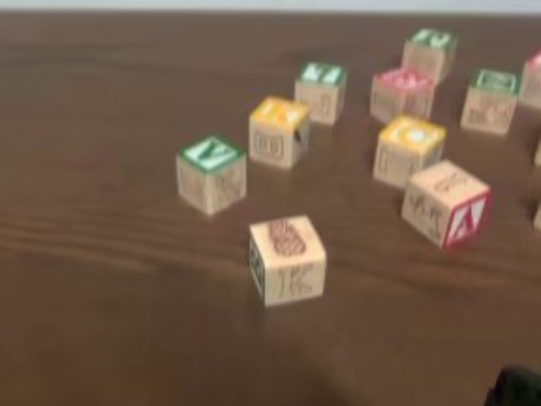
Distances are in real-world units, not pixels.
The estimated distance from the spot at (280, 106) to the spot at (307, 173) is 4.7 centimetres.
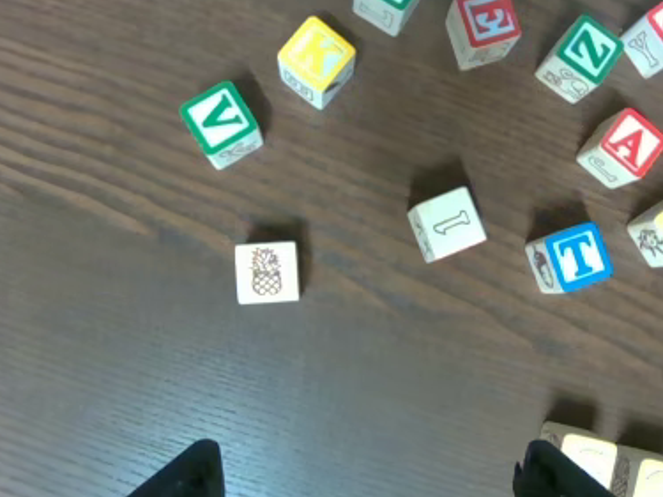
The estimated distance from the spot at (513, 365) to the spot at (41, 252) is 26.9 centimetres.
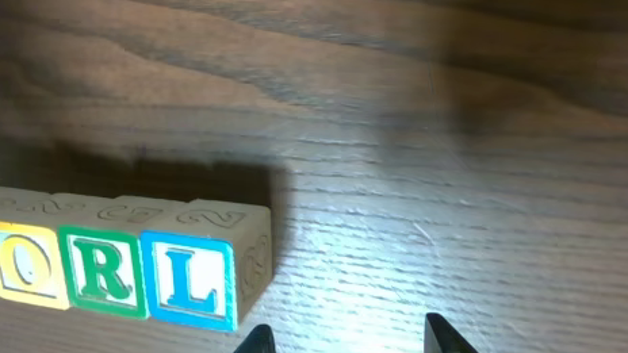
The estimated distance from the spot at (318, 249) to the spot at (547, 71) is 8.9 centimetres.
